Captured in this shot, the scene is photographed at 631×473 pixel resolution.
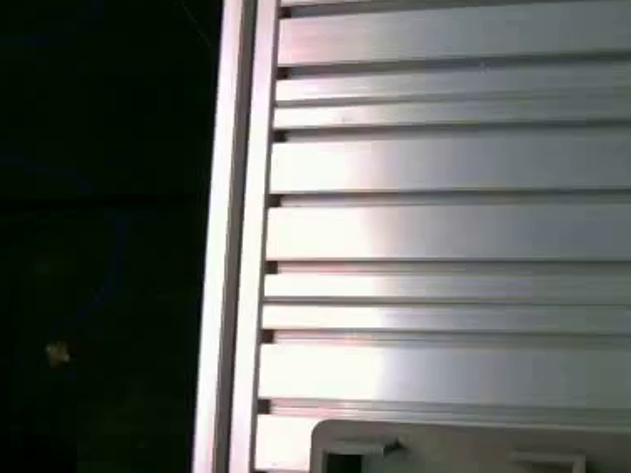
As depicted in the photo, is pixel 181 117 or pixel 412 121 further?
pixel 181 117

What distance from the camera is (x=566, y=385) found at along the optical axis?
330 mm

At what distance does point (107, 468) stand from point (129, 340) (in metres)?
0.24

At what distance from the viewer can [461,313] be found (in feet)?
1.15

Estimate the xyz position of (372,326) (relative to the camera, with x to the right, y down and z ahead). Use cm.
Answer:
(3.1, 5.0, 36.1)

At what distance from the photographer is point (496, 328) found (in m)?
0.34

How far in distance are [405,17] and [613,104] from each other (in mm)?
127

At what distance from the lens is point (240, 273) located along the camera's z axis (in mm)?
392

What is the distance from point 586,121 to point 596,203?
46 millimetres

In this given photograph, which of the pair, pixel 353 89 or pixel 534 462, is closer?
pixel 534 462

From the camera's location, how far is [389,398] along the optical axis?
1.147 ft

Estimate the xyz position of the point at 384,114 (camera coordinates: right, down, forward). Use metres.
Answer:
(0.039, -0.069, 0.382)

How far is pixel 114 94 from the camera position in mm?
1391

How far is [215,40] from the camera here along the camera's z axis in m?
1.37

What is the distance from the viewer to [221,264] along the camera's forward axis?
0.39m

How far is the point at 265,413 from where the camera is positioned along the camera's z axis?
0.37 metres

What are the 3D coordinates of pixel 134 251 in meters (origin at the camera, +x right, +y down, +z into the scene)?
(-0.338, 0.031, 1.306)

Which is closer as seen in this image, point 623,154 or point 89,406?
point 623,154

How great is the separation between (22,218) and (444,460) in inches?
48.29

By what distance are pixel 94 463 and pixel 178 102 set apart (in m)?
0.70

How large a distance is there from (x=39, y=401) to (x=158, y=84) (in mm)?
649

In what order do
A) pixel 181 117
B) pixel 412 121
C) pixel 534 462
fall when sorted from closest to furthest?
pixel 534 462 → pixel 412 121 → pixel 181 117

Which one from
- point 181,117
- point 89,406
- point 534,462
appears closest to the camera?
point 534,462
